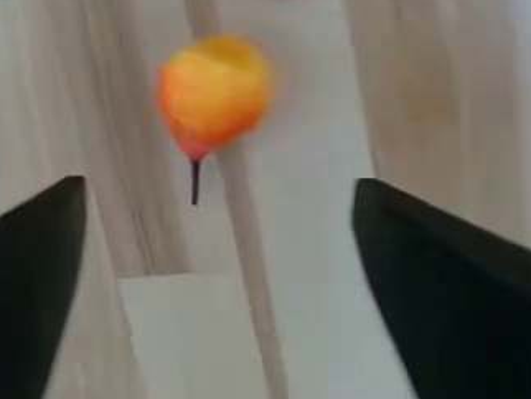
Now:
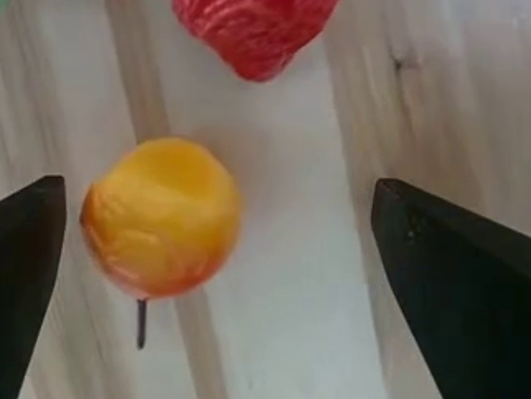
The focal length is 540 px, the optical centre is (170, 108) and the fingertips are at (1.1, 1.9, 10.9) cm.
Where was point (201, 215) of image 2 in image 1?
[245, 82]
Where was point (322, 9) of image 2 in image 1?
out of view
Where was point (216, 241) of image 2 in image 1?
[254, 102]
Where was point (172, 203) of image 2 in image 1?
[223, 72]
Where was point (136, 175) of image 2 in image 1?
[196, 54]
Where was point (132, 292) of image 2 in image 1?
[189, 149]
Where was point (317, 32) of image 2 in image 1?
out of view
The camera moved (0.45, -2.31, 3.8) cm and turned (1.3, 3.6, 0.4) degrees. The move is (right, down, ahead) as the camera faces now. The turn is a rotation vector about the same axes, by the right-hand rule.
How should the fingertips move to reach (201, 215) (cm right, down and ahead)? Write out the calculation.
Match in image 1: (245, 82)
Lens distortion: small
Without the rotation = (245, 82) rotated by (-1.3, -3.6, -0.4) degrees = (210, 94)
Shift in y = 94 - 215 = -121 px
Pixels from centre = 94 - 108 = -14 px
Depth = (focal length * move down - pixels from centre * move ahead) / shift = (540 * (-2.31) - (-14) * 3.8) / (-121) = (-1247.4 - (-53.2)) / (-121) = -1194.2 / (-121) = 9.9 cm
Right of the camera = (x - centre x) * depth / focal length = (201 - 170) * 9.9 / 540 = 0.6 cm
Down from the camera = (y - centre y) * depth / focal length = (215 - 108) * 9.9 / 540 = 2.0 cm
Offset = (right, down, depth) - fingertips = (0.6, 2.0, 9.9) - (1.1, 1.9, 10.9) = (-0.5, 0.1, -1.0) cm
Is that point where the fingertips would close? yes
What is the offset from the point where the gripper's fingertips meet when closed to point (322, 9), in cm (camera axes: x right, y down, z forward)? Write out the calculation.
Match in image 1: out of view, so can't triangulate
Estimated depth ~ 8.9 cm
Right of the camera = (x - centre x) * depth / focal length = (322 - 170) * 8.9 / 540 = 2.5 cm
Down from the camera = (y - centre y) * depth / focal length = (9 - 108) * 8.9 / 540 = -1.6 cm
Offset = (right, down, depth) - fingertips = (2.5, -1.6, 8.9) - (1.1, 1.9, 10.9) = (1.4, -3.5, -2.0) cm
Is that point where the fingertips would close? no
